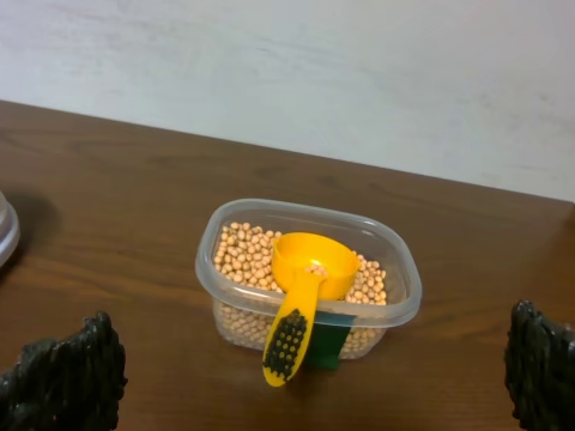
distant one of point column 185, row 338, point column 135, row 129: Point column 135, row 129.
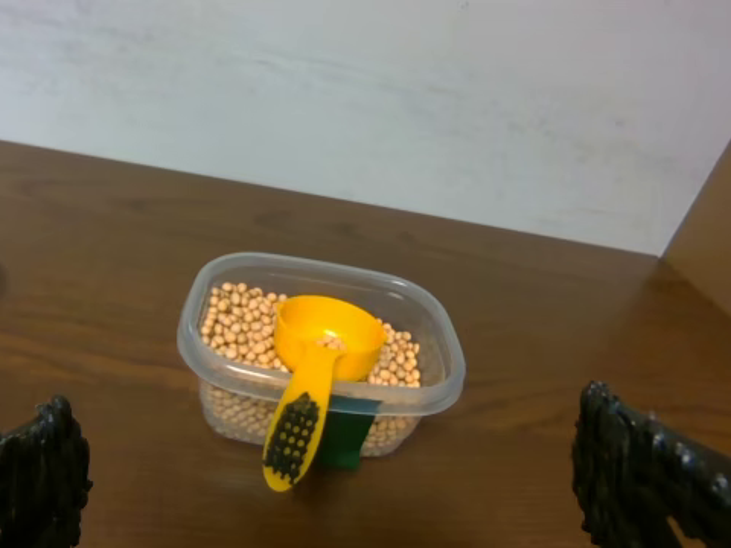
distant one of point column 169, row 258, point column 550, row 34: Point column 550, row 34.
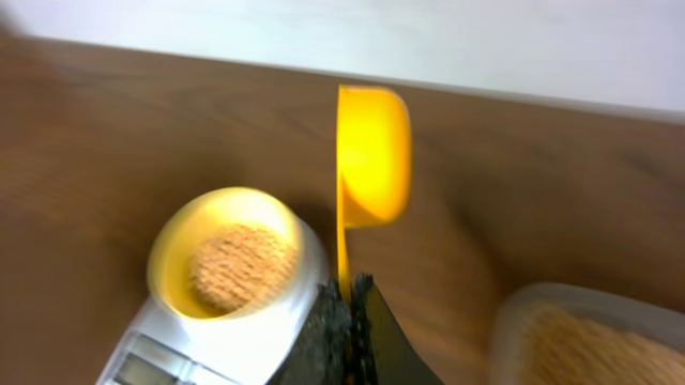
distant one of point column 103, row 354, point column 174, row 216: Point column 174, row 216.
